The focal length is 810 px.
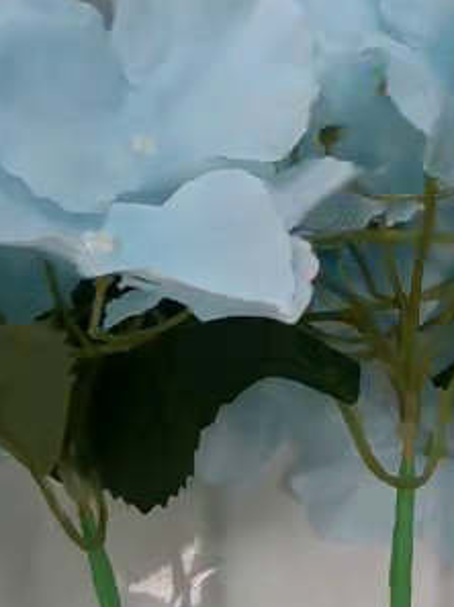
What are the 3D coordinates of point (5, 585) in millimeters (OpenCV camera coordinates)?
(-61, 79, 228)

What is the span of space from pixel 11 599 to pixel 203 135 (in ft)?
0.50

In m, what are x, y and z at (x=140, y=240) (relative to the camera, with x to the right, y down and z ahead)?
(-0.013, -0.010, 0.125)

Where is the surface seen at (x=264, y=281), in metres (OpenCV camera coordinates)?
(0.006, -0.003, 0.120)

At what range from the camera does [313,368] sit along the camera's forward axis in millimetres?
176

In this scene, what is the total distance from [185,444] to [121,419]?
15 millimetres

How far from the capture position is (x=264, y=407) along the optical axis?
0.23 meters

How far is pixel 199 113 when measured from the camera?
0.14 meters

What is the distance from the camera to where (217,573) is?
22.2 cm

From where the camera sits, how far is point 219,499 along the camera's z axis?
8.98 inches

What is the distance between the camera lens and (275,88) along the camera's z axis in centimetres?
13.6

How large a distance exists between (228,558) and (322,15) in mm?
147

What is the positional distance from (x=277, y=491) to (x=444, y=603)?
2.17 inches

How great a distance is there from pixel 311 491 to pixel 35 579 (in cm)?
8.0

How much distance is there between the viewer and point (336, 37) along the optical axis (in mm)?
143

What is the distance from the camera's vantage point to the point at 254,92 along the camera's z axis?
0.448 feet

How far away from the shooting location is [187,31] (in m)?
0.14
